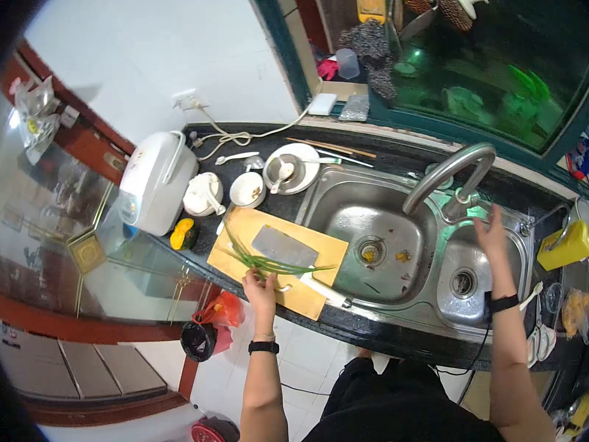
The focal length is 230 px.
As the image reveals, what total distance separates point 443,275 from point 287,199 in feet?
1.816

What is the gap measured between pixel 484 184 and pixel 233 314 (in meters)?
1.334

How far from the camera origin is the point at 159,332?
1212 millimetres

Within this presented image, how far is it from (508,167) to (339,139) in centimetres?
52.8

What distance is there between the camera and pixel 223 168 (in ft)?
2.564

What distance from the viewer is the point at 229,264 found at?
620mm

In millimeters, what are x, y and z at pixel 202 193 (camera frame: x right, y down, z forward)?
(-279, -81, 643)

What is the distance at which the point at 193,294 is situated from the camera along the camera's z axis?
48.06 inches

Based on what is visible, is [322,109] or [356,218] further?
[356,218]

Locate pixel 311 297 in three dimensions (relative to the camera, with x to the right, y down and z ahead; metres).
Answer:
(0.040, 0.184, 0.520)

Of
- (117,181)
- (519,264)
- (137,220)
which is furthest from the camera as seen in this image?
(117,181)

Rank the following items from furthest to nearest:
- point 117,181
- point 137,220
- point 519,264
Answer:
point 117,181, point 137,220, point 519,264

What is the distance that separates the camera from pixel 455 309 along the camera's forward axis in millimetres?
538

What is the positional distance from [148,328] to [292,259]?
1367 millimetres

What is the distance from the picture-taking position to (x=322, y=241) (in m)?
0.567

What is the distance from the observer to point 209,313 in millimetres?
1276

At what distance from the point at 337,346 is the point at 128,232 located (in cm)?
129.5

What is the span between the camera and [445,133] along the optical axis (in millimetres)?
458

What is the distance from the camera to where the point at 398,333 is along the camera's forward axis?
1.454 feet

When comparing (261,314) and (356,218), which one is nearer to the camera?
(261,314)

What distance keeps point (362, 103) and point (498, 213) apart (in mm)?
452

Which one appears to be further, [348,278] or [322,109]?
[348,278]

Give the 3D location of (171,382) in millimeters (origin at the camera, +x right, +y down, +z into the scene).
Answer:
(-997, 1246, 1229)
